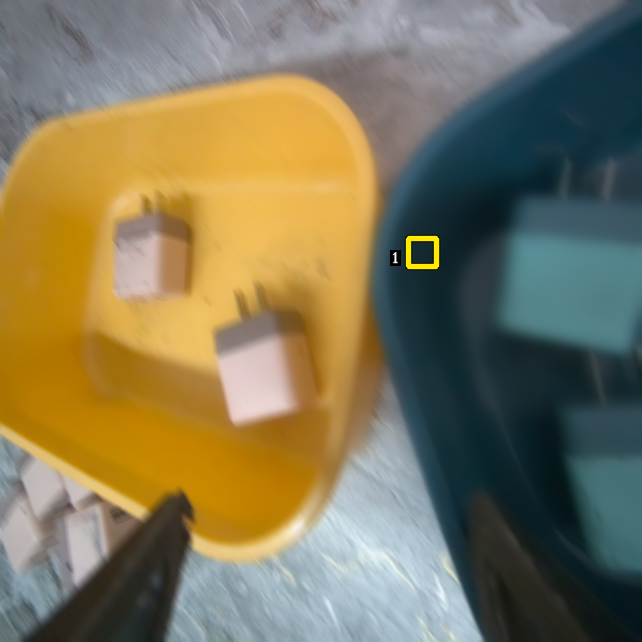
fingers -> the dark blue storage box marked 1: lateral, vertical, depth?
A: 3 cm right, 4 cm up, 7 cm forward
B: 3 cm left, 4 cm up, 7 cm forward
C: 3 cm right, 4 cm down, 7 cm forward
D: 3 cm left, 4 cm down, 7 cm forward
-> A
